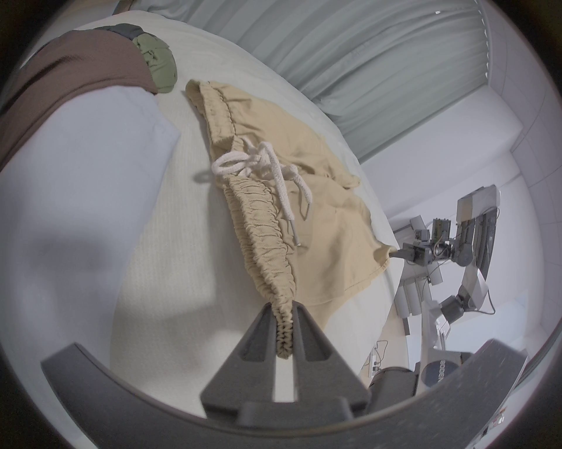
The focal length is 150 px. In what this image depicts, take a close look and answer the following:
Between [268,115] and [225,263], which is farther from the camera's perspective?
[268,115]

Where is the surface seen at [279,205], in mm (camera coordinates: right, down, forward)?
(-1, -15, 117)

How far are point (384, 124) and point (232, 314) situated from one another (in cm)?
214.6

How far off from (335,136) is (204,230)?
99.0 cm

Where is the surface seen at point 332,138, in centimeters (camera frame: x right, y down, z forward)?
(27.6, -46.1, 71.6)

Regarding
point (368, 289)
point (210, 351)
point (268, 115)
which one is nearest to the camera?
point (210, 351)

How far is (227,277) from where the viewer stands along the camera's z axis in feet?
0.34

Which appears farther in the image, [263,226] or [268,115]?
[268,115]

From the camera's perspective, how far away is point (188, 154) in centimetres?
12.4

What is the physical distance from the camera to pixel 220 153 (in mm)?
145

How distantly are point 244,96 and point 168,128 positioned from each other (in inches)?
4.66

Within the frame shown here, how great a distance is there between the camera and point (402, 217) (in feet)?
6.32

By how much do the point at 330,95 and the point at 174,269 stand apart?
1.58 metres

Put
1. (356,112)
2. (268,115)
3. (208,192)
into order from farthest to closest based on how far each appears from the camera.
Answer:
(356,112), (268,115), (208,192)

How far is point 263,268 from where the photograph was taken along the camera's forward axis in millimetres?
87

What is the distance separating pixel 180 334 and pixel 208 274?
0.142ft

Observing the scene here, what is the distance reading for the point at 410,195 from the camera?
1.65m

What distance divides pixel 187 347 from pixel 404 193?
2425 mm

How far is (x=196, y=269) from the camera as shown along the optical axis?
93 mm

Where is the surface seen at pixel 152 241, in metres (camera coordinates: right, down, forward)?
(-0.083, 0.011, 0.080)

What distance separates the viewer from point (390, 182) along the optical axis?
1.76 metres

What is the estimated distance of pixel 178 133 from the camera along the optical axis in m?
0.12

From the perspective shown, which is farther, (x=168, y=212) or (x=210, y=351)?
(x=168, y=212)
